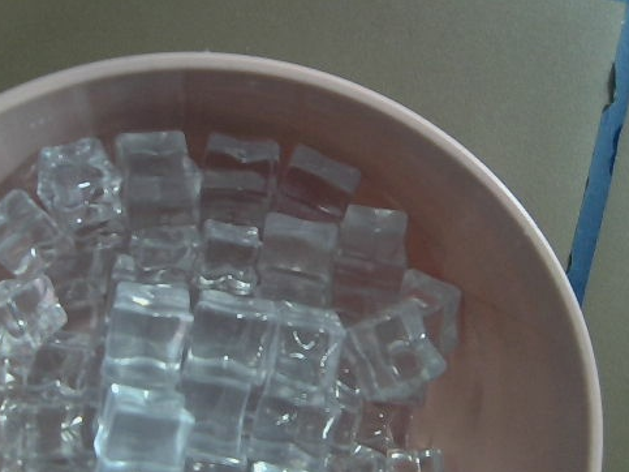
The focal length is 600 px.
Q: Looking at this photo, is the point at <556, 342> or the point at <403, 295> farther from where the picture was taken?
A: The point at <403, 295> is further.
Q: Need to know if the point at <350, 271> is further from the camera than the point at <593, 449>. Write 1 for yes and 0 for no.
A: 1
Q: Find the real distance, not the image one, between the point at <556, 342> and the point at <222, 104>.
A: ~0.108 m
